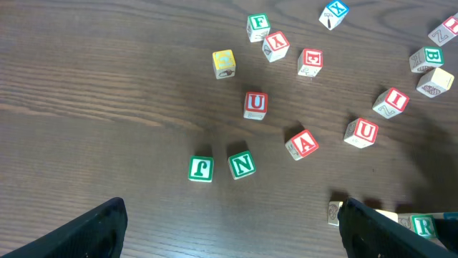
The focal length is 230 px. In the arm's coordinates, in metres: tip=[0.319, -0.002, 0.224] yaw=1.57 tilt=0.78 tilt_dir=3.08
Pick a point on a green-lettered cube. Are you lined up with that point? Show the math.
Green-lettered cube: at (201, 165)
Where the gripper would land if it went straight down: (218, 208)
Gap right in the image ≈ -0.024 m
Gap up in the image ≈ 0.054 m
Image right, in the arm's axes = (cos(yaw), sin(yaw)) = (cos(1.57), sin(1.57)) = (0.001, 1.000)
Image up, in the arm's axes = (-sin(yaw), cos(yaw)) = (-1.000, 0.001)
Move = gap right × image right + gap up × image up = -0.024 × (0.001, 1.000) + 0.054 × (-1.000, 0.001) = (-0.054, -0.024) m
Target = tip + move = (0.319, -0.002) + (-0.054, -0.024) = (0.265, -0.026) m
Distance to move = √((-0.054)² + (-0.024)²) = 0.059 m
Lined up (within 0.02 m)? 0.059 ≥ 0.02, so no
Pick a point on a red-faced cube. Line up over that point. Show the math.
Red-faced cube: at (301, 145)
Where the gripper would land if it went straight down: (218, 208)
Gap right in the image ≈ 0.110 m
Gap up in the image ≈ 0.082 m
Image right, in the arm's axes = (cos(yaw), sin(yaw)) = (cos(1.57), sin(1.57)) = (0.001, 1.000)
Image up, in the arm's axes = (-sin(yaw), cos(yaw)) = (-1.000, 0.001)
Move = gap right × image right + gap up × image up = 0.110 × (0.001, 1.000) + 0.082 × (-1.000, 0.001) = (-0.082, 0.110) m
Target = tip + move = (0.319, -0.002) + (-0.082, 0.110) = (0.237, 0.108) m
Distance to move = √((-0.082)² + 0.110²) = 0.137 m
Already lined up (within 0.02 m)? 0.137 ≥ 0.02, so no
